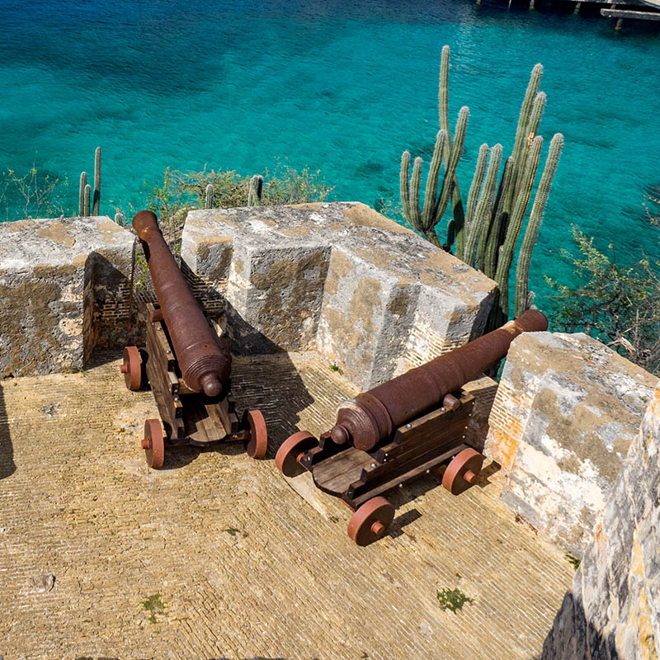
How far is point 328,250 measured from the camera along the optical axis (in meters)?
7.44

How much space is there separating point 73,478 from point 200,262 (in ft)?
8.04

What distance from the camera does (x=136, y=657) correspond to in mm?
4668

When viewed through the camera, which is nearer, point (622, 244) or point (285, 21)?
point (622, 244)

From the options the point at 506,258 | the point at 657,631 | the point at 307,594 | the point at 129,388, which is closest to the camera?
the point at 657,631

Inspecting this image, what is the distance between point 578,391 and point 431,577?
186cm

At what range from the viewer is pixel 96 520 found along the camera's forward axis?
18.4 ft

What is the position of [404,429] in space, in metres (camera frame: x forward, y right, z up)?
(5.70, 0.59, -0.78)

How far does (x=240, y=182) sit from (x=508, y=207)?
23.1ft

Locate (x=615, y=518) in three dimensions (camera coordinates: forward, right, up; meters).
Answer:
(2.90, 1.14, -0.75)

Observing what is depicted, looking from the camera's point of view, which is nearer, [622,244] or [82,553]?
[82,553]

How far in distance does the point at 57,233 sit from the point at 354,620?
4.46 metres

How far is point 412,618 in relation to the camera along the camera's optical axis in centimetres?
525

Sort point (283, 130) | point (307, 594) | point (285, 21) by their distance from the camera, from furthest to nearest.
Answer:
point (285, 21), point (283, 130), point (307, 594)

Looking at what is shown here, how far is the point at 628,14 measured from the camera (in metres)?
34.6

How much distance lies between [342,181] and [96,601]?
16735 mm

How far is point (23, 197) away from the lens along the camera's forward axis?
18.2m

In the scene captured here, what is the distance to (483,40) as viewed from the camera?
102 ft

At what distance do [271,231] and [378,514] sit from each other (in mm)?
3238

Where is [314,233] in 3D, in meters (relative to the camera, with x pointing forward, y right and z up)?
(7.60, -0.16, 1.02)

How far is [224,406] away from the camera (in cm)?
623

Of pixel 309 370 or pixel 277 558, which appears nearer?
pixel 277 558

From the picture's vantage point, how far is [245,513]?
5.88 meters
